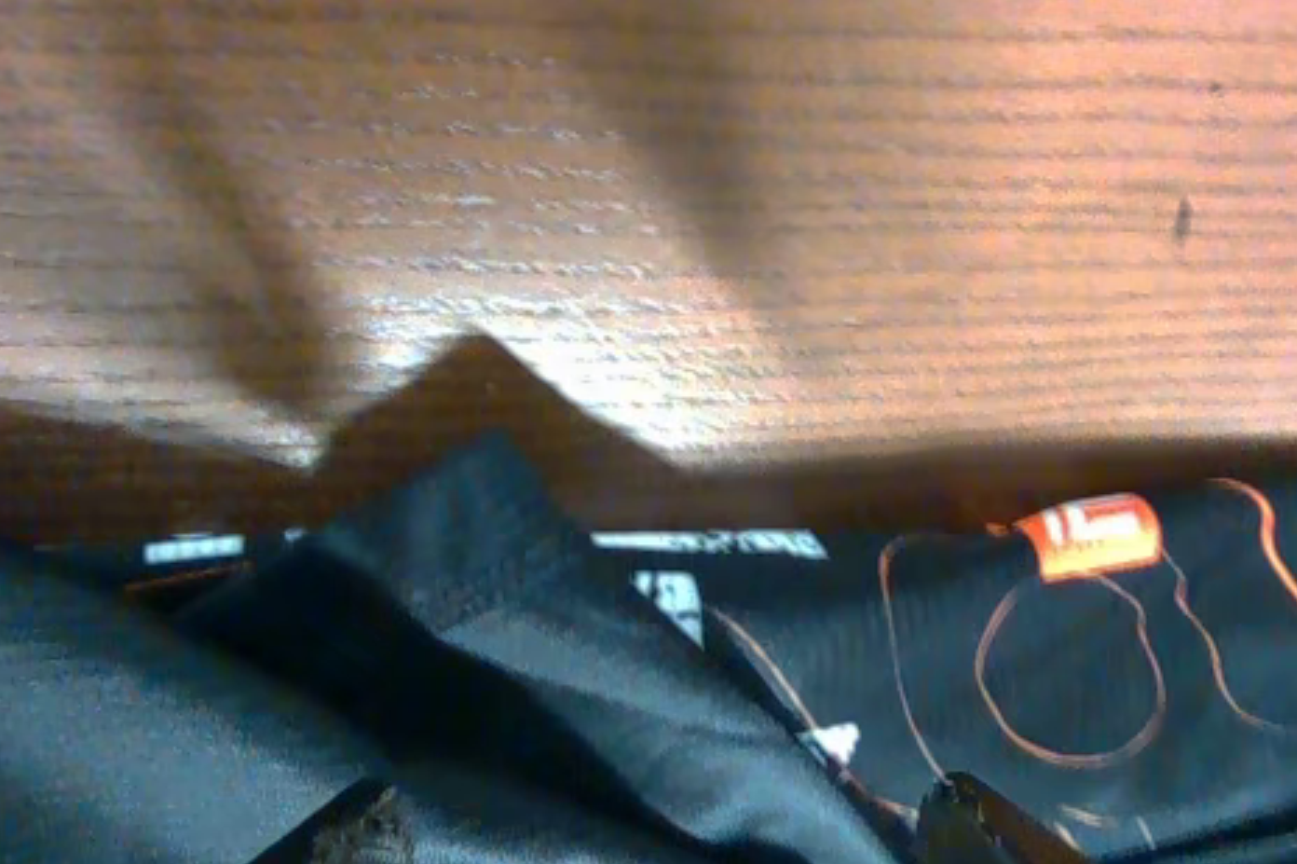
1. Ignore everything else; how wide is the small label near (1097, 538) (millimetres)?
Close to 12mm.
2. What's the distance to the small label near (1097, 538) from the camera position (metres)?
Roughly 0.150m from the viewpoint.
